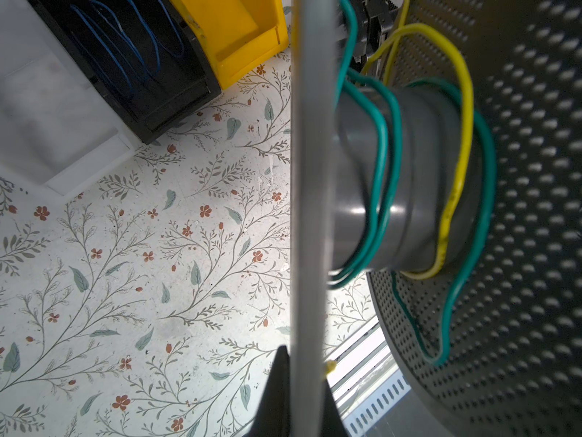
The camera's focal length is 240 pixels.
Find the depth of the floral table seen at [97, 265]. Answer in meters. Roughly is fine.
0.33 m
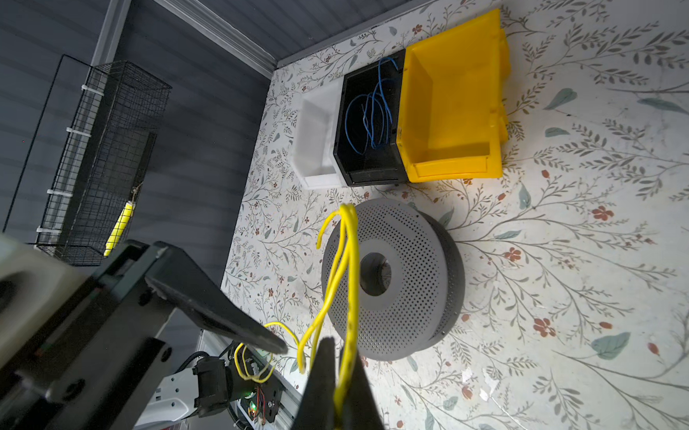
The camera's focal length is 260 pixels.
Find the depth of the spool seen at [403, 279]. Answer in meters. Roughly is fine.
0.33 m
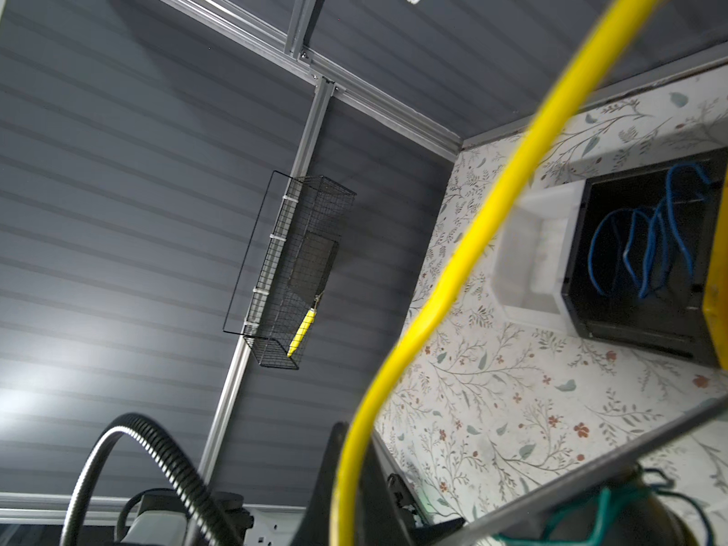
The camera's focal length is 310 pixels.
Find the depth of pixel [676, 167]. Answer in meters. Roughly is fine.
0.31 m
